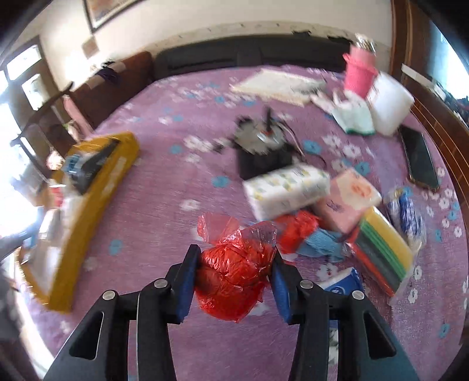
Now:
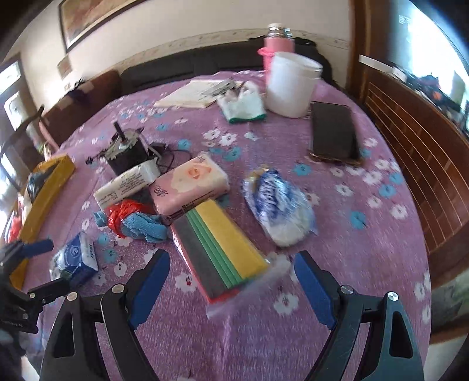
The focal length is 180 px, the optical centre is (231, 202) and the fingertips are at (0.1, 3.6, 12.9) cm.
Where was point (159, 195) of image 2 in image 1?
[335, 210]
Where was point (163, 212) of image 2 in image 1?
[346, 230]
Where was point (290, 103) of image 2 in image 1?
[388, 124]
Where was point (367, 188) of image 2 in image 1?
[441, 212]
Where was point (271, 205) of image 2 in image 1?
[414, 225]
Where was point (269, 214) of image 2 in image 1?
[413, 232]
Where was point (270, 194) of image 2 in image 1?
[413, 216]
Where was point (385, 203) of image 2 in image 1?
[451, 225]
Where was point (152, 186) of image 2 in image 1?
[323, 198]
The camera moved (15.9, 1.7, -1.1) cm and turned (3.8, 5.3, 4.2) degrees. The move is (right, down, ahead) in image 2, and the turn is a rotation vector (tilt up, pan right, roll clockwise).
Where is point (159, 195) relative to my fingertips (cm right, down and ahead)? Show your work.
Match in image 1: (335, 210)
Lens distortion: too large to triangulate
Estimated depth ≈ 17.3 cm
Right of the camera ≈ -7.4 cm
Down from the camera ≈ -0.7 cm
Offset = (right, down, depth) - fingertips = (-7.4, -0.7, 17.3) - (0.1, 3.6, 12.9) = (-7.5, -4.3, 4.4) cm
Is that point where the fingertips would close? no
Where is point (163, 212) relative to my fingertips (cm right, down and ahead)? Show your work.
Match in image 1: (346, 230)
Lens distortion: too large to triangulate
Estimated depth ≈ 16.1 cm
Right of the camera ≈ -6.5 cm
Down from the camera ≈ 0.9 cm
Offset = (right, down, depth) - fingertips = (-6.5, 0.9, 16.1) - (0.1, 3.6, 12.9) = (-6.6, -2.7, 3.2) cm
Is that point where the fingertips would close? no
